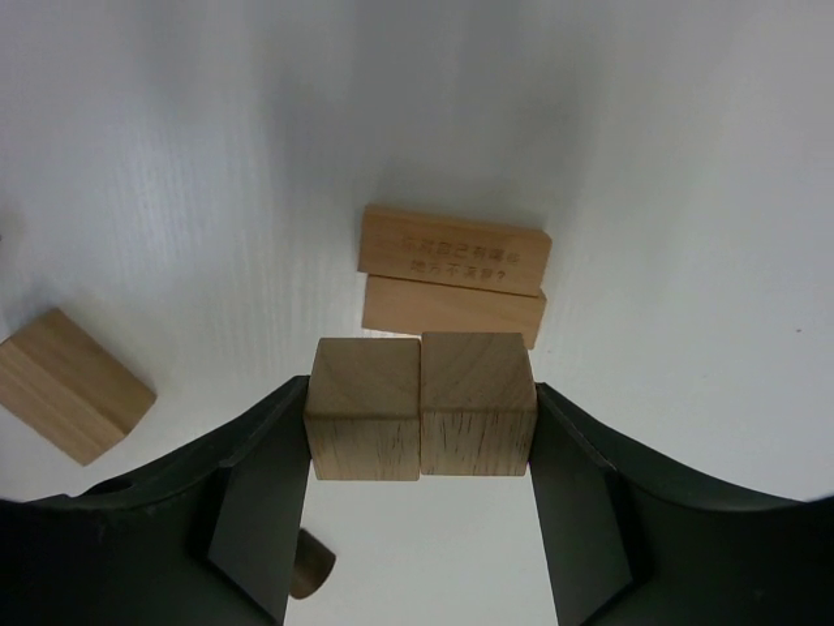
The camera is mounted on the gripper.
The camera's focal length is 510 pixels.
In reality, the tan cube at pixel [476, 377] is 2.9cm wide.
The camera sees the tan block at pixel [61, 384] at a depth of 20.8cm.
